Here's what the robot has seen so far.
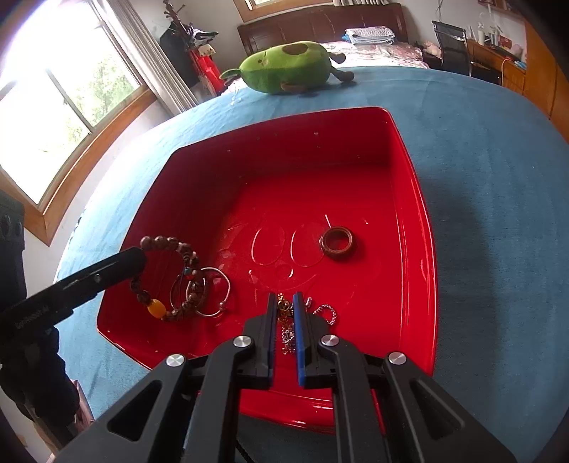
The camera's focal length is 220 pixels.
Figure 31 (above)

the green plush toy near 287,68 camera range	306 millimetres.
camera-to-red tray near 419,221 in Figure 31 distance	105 millimetres.
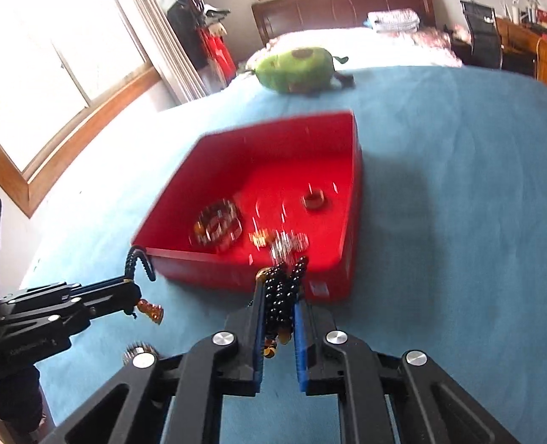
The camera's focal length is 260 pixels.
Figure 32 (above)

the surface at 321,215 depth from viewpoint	308 millimetres.
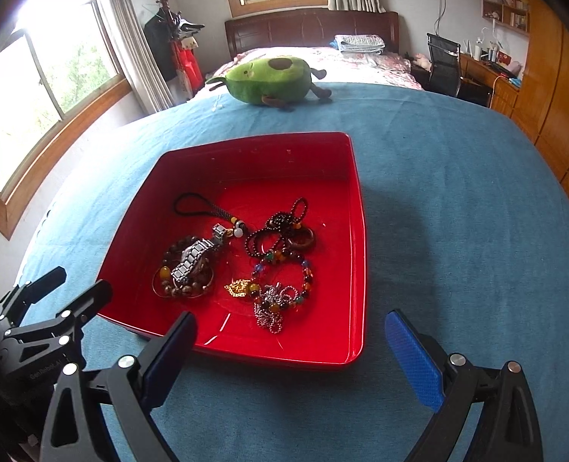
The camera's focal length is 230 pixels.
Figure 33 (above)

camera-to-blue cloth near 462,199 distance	245 millimetres.
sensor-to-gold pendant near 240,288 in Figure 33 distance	220 millimetres.
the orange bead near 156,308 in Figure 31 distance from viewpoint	143 millimetres.
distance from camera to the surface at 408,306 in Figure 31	133 millimetres.
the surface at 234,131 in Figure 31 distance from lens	211 millimetres.
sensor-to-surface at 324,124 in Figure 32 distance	338 millimetres.
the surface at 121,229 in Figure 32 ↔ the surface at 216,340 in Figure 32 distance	465 millimetres.
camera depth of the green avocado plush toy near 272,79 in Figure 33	395 millimetres.
